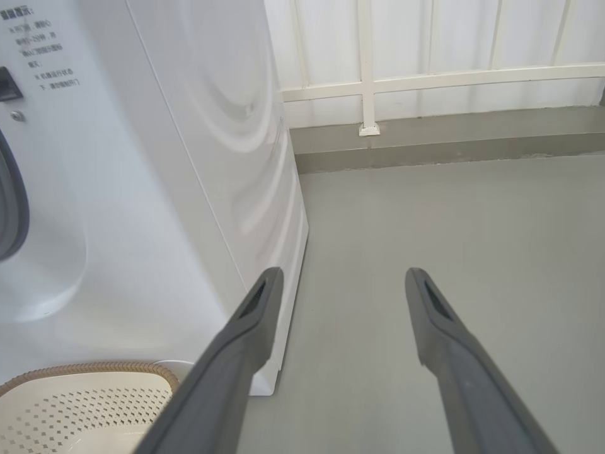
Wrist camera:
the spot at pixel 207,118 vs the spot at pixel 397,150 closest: spot at pixel 207,118
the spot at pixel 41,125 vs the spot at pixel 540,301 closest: spot at pixel 41,125
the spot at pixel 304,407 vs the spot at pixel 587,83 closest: spot at pixel 304,407
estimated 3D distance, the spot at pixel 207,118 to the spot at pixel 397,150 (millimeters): 752
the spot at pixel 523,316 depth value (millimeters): 489
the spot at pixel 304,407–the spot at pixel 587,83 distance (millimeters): 1334
